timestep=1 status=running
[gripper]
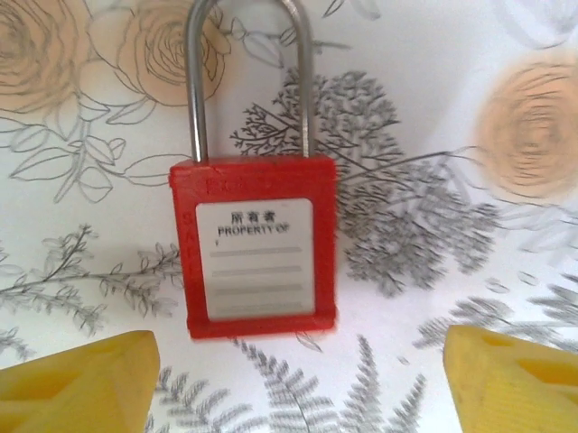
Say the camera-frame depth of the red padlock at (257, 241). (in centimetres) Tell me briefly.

Around 8.4 cm.

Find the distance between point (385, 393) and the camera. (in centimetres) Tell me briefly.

The depth is 12.2 cm.

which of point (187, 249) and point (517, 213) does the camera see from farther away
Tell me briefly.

Farther: point (517, 213)

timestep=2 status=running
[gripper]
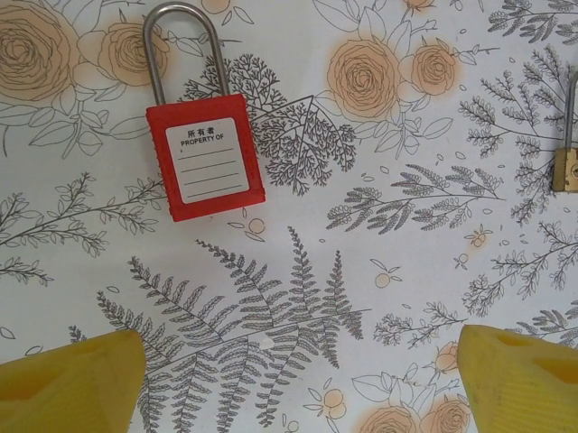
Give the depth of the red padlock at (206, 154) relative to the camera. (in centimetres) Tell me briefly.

13.8 cm or so.

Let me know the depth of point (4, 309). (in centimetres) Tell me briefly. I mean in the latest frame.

Approximately 14.1 cm.

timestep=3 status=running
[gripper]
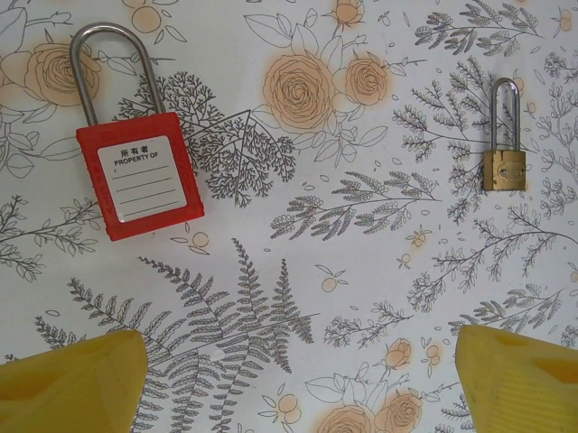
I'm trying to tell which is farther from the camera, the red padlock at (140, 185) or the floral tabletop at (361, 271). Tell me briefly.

The floral tabletop is more distant.

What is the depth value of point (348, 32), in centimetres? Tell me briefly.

Maybe 19.1 cm.

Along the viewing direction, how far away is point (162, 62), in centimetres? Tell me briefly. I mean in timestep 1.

9.1 cm from the camera.

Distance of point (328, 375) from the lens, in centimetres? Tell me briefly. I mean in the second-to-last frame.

Roughly 18.1 cm.

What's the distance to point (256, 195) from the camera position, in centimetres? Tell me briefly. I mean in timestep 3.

It's about 17.7 cm away.

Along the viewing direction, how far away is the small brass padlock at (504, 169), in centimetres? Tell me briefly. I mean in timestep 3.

22.0 cm from the camera.

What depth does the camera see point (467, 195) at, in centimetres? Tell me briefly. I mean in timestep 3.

Roughly 22.5 cm from the viewpoint.

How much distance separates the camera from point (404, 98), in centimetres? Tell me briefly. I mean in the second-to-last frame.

I'd say 18.2 cm.

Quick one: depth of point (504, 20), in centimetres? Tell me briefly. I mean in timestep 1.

The camera is 9.4 cm from point (504, 20).

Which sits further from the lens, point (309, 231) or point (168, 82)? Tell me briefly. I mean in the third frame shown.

It's point (309, 231).

